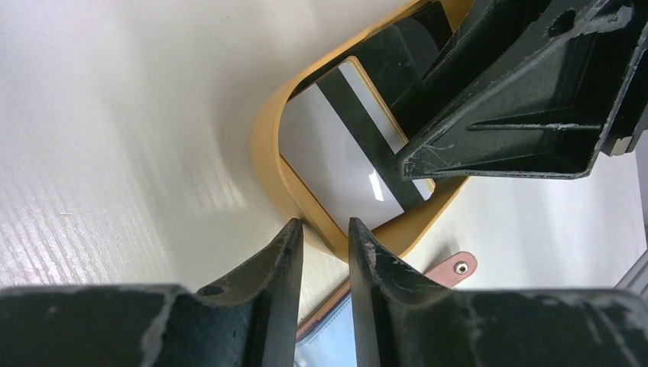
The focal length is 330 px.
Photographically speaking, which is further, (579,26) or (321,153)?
(321,153)

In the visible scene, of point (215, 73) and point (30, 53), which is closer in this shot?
point (30, 53)

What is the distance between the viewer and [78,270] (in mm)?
135

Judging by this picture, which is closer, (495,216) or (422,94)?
(422,94)

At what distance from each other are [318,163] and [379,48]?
69mm

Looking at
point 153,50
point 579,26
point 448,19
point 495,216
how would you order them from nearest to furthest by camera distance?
1. point 579,26
2. point 153,50
3. point 448,19
4. point 495,216

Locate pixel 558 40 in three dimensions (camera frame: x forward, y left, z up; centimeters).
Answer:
(11.0, -7.7, 4.9)

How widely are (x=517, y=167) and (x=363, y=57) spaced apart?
8.8cm

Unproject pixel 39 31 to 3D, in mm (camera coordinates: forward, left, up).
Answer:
(127, 113, 59)

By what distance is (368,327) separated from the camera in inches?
3.00

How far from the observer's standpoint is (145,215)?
0.481 feet

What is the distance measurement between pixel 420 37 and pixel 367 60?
0.194 ft

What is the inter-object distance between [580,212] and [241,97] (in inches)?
14.71

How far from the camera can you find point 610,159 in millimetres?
389

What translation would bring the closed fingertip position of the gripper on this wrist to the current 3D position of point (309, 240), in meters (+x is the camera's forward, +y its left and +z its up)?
(0.018, 0.008, -0.010)

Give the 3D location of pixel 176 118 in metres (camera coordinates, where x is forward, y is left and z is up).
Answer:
(0.152, 0.071, 0.030)

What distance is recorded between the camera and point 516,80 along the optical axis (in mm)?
126

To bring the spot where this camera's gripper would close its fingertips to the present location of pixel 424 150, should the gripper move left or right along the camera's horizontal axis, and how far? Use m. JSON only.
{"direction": "right", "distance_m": 0.042}

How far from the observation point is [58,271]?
5.17 inches

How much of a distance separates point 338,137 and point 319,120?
12 millimetres

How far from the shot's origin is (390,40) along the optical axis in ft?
0.582

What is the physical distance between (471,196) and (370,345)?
0.215m

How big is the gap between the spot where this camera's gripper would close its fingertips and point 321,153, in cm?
3.5

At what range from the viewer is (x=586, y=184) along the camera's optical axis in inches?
14.14

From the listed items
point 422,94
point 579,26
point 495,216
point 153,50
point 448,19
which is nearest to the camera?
point 579,26

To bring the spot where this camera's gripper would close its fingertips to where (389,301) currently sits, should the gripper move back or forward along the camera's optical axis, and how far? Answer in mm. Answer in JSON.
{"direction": "back", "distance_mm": 92}

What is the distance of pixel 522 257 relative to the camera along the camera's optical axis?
0.975 feet
